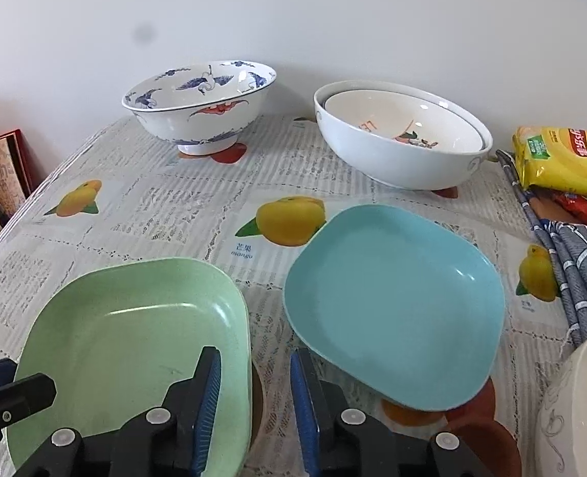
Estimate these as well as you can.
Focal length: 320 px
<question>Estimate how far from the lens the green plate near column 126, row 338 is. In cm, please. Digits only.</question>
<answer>16.9</answer>
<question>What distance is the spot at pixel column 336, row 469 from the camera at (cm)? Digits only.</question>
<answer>6.0</answer>
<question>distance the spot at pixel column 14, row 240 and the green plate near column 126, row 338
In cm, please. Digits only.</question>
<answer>23.9</answer>
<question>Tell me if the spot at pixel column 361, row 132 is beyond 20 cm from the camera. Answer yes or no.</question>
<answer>yes</answer>
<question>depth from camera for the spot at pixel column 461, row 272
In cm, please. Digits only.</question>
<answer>21.9</answer>
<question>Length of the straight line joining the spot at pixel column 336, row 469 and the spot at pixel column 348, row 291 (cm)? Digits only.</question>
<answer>15.6</answer>
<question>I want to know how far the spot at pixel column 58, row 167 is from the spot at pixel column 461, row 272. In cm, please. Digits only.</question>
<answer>50.6</answer>
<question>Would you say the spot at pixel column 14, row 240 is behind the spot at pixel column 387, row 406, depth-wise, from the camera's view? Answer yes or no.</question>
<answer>yes</answer>
